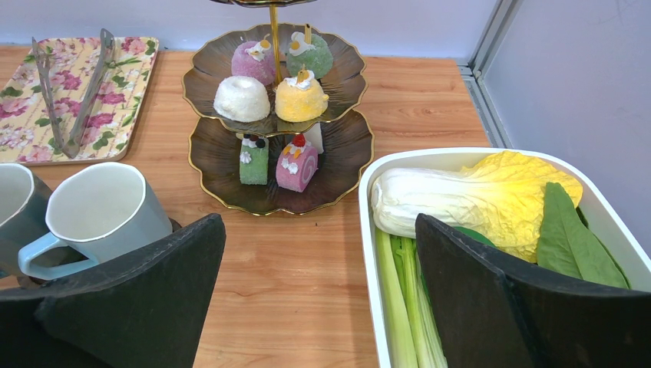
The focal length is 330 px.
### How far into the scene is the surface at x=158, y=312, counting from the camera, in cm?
Approximately 9cm.

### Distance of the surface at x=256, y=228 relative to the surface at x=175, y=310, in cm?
About 31cm apart.

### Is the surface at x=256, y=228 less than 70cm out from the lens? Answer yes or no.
yes

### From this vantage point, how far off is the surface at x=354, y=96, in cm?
I'd say 35cm.

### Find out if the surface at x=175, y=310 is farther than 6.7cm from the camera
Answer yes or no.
yes

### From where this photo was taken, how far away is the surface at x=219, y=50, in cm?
Maybe 39cm.

